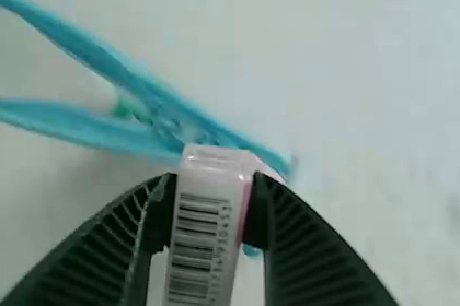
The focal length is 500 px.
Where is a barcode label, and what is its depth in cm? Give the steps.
Pixel: (198, 212)
Edges: (173, 246), (215, 253)
Apparent span = √((215 − 173)² + (253 − 246)²) = 43 px
Physical span ≈ 1.1 cm
Distance from the camera = focal length × physical span / apparent span = 500 × 1.1 / 43 = 12.8 cm
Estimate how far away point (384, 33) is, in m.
0.353
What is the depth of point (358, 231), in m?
0.318
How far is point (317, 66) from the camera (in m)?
0.358
